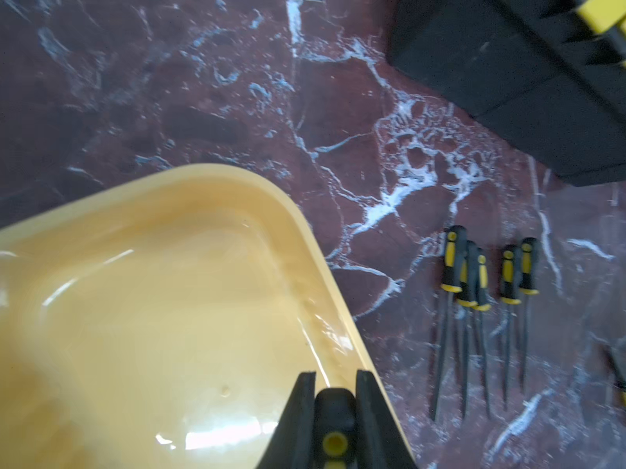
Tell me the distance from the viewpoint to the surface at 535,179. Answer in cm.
Approx. 31.6 cm.
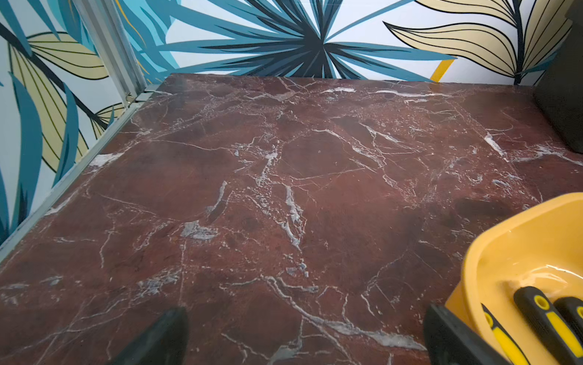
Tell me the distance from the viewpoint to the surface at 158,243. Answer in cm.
Approx. 21.4 cm.
